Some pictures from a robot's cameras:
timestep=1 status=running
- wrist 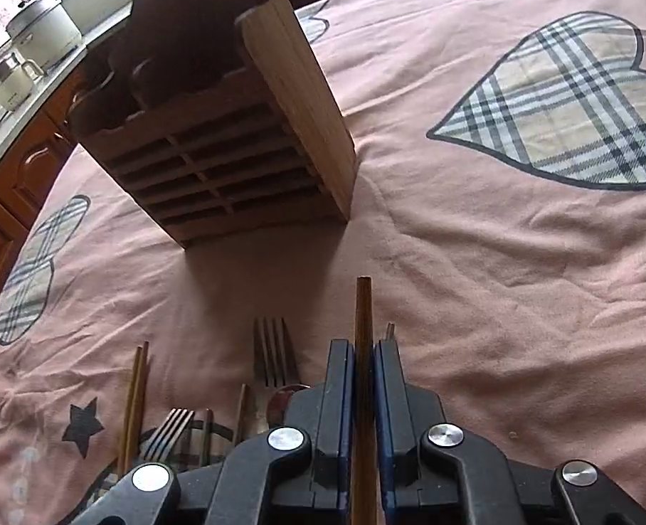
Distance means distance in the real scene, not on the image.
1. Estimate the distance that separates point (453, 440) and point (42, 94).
~155.2 centimeters
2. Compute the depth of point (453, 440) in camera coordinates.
I'd estimate 7.5 centimeters.
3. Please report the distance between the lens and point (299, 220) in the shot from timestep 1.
It's about 28.6 centimeters away.
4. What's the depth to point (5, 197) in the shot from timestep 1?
That's 101.5 centimeters.
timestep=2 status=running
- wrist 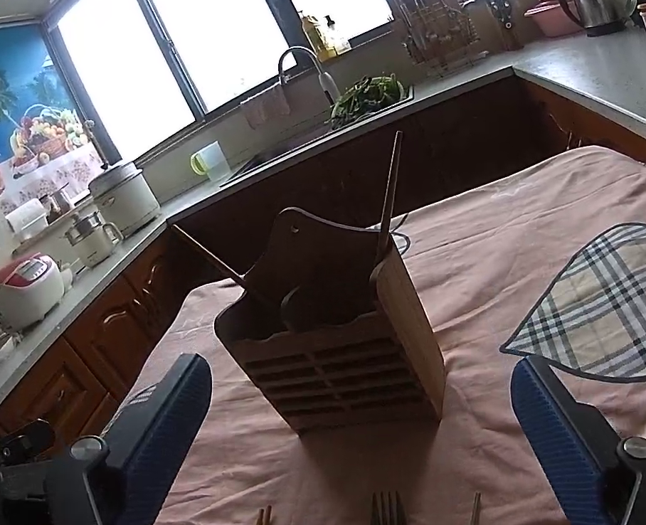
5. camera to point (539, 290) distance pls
The depth is 39.3 centimeters.
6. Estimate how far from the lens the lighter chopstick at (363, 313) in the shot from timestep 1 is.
It's roughly 13.4 centimeters from the lens.
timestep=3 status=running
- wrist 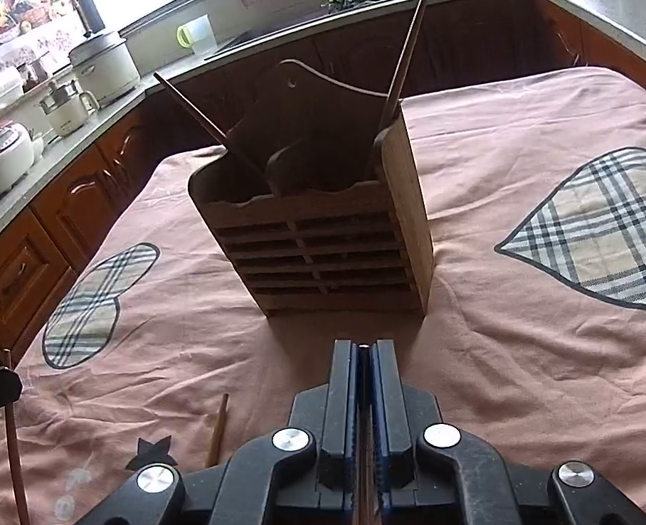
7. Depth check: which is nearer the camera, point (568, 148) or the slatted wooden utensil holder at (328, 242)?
The slatted wooden utensil holder at (328, 242) is in front.
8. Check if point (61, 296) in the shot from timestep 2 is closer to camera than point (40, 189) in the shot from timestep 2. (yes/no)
Yes
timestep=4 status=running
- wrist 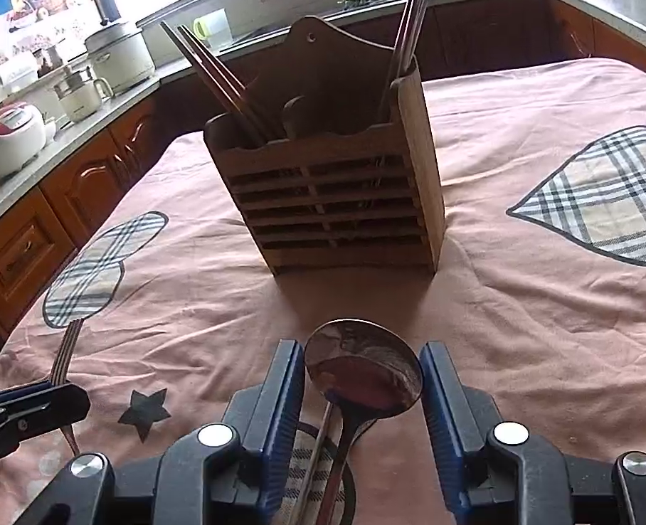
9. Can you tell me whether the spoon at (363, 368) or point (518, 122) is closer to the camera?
The spoon at (363, 368) is the nearer one.
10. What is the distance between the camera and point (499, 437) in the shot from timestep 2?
28.3 centimeters, roughly.
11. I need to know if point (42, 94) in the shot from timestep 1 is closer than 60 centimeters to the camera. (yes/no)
No
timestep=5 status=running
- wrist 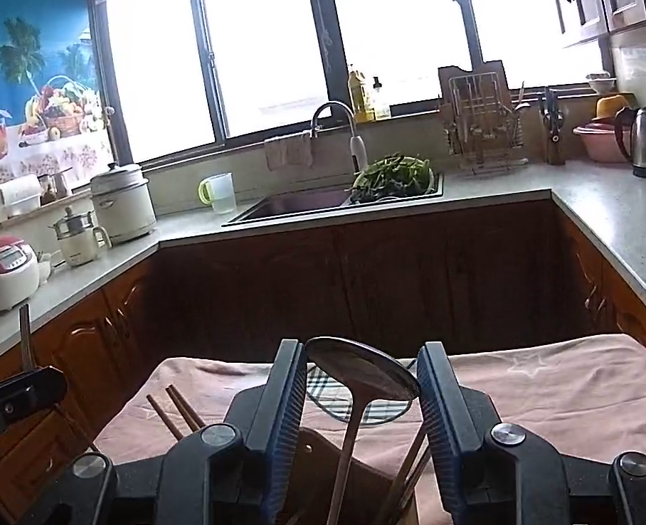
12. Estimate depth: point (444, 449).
8.3 centimeters, roughly.
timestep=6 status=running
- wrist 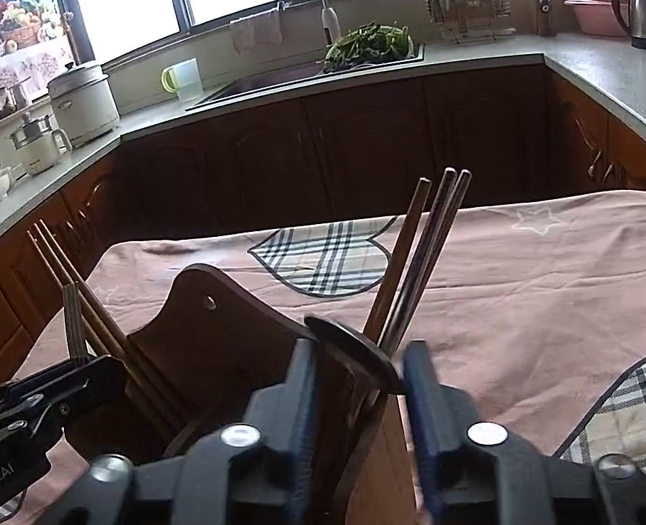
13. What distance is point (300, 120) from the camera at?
Depth: 127.6 centimeters.
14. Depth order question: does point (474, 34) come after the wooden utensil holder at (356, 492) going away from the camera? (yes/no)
Yes
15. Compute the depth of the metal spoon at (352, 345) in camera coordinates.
Looks like 11.7 centimeters.
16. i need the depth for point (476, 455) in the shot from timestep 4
That's 7.4 centimeters.
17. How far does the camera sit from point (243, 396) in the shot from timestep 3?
I'd say 31.6 centimeters.
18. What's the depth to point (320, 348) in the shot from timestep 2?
Roughly 32.2 centimeters.
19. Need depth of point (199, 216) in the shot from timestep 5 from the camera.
Approximately 192.3 centimeters.
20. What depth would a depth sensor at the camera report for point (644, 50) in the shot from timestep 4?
Depth: 49.6 centimeters.
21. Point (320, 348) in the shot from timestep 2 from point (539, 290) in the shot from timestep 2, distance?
approx 22.8 centimeters
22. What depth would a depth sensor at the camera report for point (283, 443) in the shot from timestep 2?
That's 39.0 centimeters.
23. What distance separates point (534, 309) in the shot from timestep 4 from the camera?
It's about 25.0 centimeters away.
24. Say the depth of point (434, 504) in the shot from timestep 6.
Looks like 7.0 centimeters.
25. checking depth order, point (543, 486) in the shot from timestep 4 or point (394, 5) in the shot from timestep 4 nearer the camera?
Point (543, 486) in the shot from timestep 4 is nearer.
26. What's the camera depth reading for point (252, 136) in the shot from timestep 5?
That's 215.2 centimeters.
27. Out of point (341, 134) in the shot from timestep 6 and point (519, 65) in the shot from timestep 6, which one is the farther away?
It's point (341, 134) in the shot from timestep 6.
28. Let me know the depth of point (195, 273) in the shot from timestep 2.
Looks like 180.5 centimeters.
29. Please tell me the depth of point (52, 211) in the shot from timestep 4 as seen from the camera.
Roughly 110.6 centimeters from the viewpoint.
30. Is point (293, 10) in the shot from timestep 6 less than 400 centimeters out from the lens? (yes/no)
Yes
